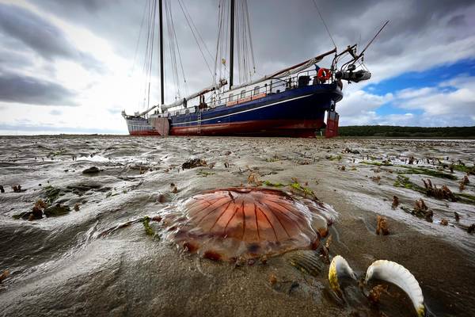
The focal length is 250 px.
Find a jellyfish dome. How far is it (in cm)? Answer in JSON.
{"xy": [248, 223], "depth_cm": 24.3}
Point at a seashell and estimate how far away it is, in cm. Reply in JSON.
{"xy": [339, 273], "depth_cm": 20.2}
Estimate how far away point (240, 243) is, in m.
0.229
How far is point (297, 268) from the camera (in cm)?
21.4
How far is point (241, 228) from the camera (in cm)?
23.9
